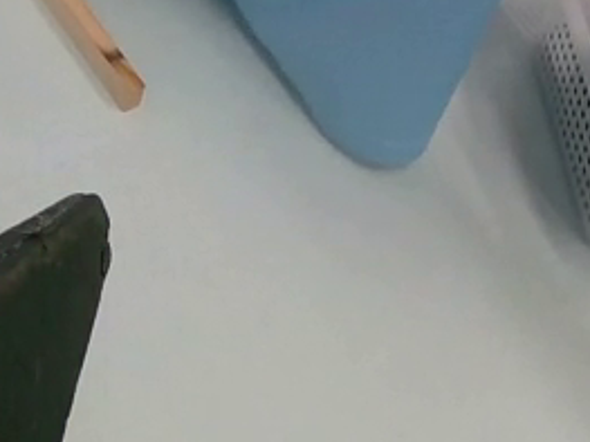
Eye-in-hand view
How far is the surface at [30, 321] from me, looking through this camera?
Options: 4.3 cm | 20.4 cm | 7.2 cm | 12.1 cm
12.1 cm
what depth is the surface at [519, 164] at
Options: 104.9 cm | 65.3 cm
65.3 cm
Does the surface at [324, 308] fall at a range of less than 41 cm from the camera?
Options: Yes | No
No
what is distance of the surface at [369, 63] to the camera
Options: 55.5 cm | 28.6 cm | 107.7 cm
55.5 cm
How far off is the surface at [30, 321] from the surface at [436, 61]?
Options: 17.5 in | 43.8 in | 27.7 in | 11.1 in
17.5 in
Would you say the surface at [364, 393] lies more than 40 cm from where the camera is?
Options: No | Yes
Yes
